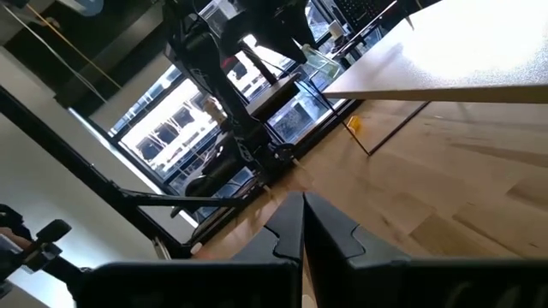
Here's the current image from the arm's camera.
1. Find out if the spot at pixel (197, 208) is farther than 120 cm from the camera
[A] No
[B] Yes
[A] No
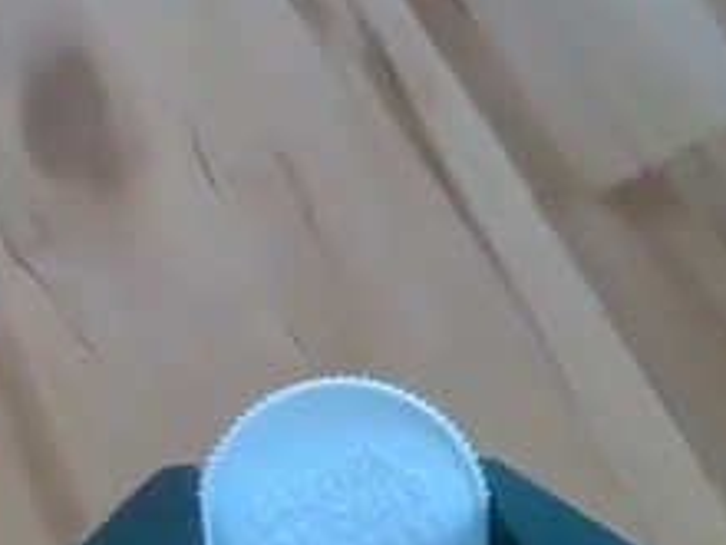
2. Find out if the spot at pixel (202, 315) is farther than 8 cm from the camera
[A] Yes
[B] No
[A] Yes
